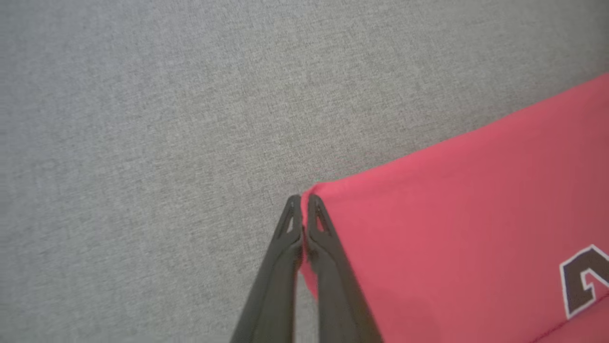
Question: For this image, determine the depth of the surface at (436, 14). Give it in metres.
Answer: Approximately 0.156 m

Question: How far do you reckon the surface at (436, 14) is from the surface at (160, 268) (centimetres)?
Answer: Approximately 23.7 cm

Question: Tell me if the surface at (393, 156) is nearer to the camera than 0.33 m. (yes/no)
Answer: Yes

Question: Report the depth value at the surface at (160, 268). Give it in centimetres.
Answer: Approximately 12.2 cm

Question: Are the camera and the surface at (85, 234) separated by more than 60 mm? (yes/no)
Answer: Yes

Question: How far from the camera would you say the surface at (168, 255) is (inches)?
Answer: Approximately 4.8 in

